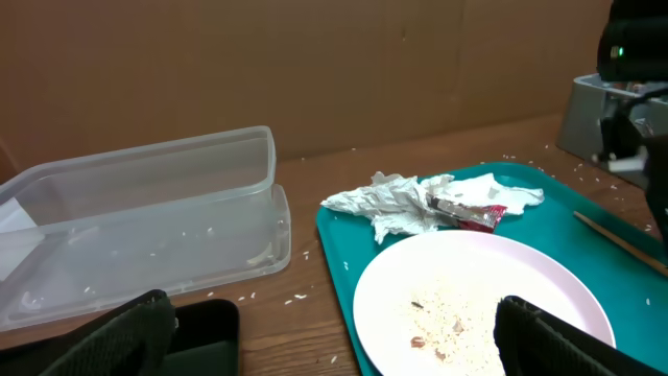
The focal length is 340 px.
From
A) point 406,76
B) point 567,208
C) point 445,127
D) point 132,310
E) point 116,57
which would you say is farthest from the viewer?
point 445,127

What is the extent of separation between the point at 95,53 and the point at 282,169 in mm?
319

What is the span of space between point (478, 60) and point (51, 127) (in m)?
0.710

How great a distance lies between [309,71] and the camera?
549mm

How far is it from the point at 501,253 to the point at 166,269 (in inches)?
13.10

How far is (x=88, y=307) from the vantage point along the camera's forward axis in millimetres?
337

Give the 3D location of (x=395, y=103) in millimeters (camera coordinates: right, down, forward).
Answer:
(106, -151, 600)

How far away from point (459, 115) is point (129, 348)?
64.7cm

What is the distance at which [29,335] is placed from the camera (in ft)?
1.050

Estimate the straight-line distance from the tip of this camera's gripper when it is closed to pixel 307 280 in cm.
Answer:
25.8

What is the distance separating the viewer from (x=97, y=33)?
47.5 cm

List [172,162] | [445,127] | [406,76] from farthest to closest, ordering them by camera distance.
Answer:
[445,127] > [406,76] > [172,162]

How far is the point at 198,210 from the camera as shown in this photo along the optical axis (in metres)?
0.307

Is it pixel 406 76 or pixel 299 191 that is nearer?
pixel 299 191

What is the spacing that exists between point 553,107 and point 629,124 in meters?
0.415

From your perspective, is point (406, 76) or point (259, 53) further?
point (406, 76)

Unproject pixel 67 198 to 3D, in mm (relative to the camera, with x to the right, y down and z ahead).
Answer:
(-357, 13, 447)

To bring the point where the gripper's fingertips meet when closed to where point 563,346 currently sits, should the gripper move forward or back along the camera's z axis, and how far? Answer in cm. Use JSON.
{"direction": "back", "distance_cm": 2.7}

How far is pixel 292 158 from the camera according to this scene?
24.26 inches

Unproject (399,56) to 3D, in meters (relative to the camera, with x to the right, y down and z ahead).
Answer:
(0.106, -0.220, 0.562)

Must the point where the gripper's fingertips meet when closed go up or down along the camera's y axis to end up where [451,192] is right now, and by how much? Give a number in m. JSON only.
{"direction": "up", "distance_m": 0.030}

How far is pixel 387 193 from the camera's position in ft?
1.328

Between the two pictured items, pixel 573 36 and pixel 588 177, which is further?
pixel 573 36

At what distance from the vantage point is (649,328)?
0.838 ft

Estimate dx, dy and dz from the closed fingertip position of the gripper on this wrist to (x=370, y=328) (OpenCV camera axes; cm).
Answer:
(2.8, 7.6, 17.1)

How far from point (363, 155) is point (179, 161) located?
0.298 meters

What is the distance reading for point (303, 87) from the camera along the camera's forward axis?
55.9cm
